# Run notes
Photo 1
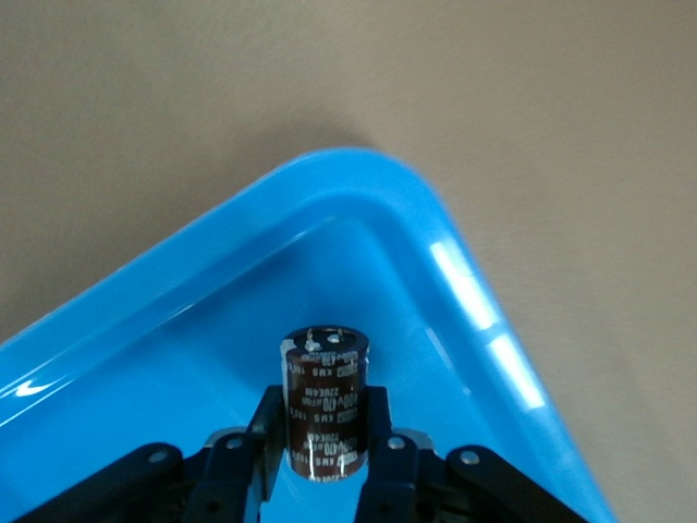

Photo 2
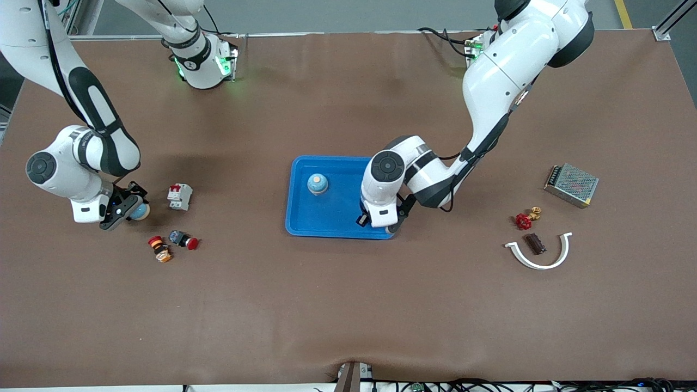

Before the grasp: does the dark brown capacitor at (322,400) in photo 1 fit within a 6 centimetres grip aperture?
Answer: yes
